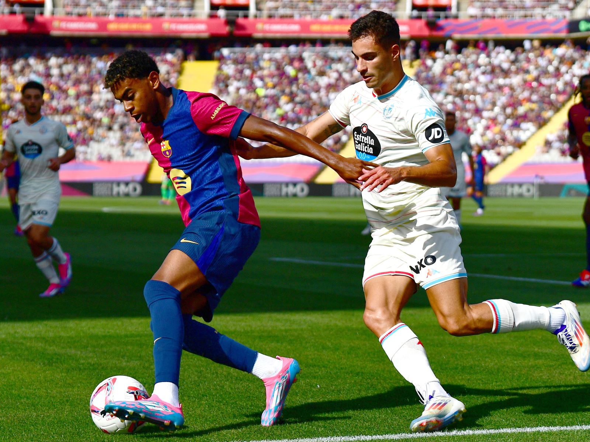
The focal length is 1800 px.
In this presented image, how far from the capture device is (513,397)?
1020 centimetres

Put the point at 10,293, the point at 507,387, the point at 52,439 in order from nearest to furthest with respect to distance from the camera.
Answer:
the point at 52,439 < the point at 507,387 < the point at 10,293

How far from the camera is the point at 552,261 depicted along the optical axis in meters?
26.6

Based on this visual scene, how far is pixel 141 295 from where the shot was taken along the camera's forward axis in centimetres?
1975

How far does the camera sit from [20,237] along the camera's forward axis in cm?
3704

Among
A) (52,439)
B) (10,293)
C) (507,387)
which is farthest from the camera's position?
(10,293)

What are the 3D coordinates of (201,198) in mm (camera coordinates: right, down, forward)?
(-473, -115, 9160)

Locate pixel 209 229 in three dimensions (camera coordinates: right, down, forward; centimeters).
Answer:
(-42, 4, 894)

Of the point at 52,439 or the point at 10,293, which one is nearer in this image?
the point at 52,439

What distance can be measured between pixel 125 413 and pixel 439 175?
190 cm

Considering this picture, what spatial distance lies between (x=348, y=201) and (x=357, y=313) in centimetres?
5690

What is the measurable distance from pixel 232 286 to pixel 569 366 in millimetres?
9464

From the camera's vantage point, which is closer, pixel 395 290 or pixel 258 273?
pixel 395 290

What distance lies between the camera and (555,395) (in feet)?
34.1

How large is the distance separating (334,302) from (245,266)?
744cm

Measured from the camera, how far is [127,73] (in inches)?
343

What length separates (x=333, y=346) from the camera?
13.5 meters

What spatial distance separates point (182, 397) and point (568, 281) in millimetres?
12207

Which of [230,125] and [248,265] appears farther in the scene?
[248,265]

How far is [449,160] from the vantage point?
8.62 m

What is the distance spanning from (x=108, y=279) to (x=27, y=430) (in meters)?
14.3

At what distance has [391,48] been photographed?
9145 mm

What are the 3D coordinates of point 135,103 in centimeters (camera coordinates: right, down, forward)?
(-78, -57, 881)
